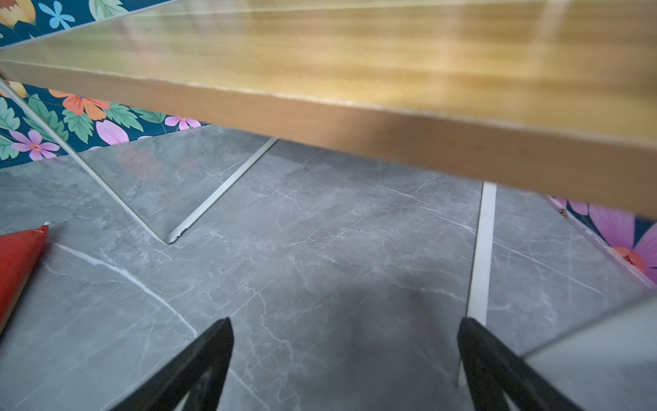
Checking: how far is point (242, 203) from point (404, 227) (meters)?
0.181m or so.
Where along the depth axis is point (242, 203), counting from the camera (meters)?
Depth: 0.264m.
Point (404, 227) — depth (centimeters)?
Around 22.2cm.
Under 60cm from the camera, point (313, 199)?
yes
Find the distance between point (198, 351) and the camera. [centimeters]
That's 7.3cm.
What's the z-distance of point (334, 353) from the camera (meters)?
Estimated at 0.159m.
